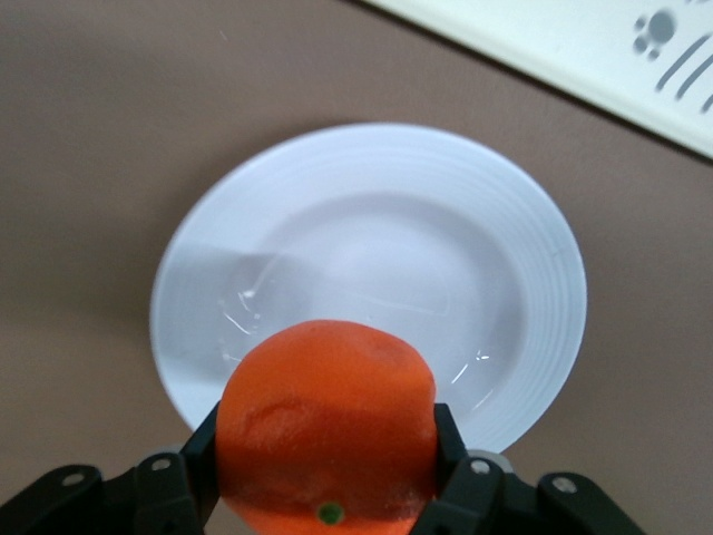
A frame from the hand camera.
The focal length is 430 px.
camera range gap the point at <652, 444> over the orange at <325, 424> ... 176 mm
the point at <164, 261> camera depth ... 196 mm
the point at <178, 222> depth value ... 216 mm
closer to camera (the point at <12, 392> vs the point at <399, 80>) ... the point at <399, 80>
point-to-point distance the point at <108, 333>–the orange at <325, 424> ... 174 mm
